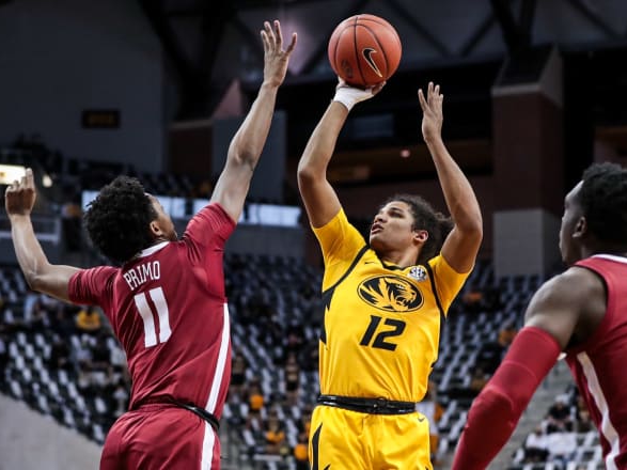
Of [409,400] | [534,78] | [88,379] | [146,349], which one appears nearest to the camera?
[146,349]

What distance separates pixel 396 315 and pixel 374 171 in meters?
25.3

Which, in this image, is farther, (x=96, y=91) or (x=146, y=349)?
(x=96, y=91)

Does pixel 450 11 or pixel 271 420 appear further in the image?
pixel 450 11

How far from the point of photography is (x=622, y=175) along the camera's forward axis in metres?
3.17

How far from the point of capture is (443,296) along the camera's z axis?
5.23 metres

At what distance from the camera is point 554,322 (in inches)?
118

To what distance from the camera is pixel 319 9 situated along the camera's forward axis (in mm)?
25798

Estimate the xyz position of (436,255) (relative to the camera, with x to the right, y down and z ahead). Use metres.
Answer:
(0.58, 0.10, 5.58)

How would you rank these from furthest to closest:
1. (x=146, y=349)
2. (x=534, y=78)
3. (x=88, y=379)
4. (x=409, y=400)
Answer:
(x=534, y=78) → (x=88, y=379) → (x=409, y=400) → (x=146, y=349)

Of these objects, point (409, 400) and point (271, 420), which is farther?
point (271, 420)

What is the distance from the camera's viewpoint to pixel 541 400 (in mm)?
18002

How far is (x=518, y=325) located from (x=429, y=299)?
47.0ft

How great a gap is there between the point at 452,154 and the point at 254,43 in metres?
5.35

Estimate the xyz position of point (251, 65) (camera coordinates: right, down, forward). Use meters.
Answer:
(-1.39, -3.81, 26.79)

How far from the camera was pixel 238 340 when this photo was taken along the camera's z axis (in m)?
19.4

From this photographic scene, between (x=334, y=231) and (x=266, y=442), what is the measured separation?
11056 millimetres

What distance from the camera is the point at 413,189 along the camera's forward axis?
2970 centimetres

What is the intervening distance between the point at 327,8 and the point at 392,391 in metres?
21.5

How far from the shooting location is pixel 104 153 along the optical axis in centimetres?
2679

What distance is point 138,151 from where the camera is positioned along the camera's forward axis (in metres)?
27.0

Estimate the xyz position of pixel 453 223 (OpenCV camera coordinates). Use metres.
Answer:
(0.66, -0.05, 5.62)

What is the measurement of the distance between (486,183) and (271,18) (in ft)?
22.5
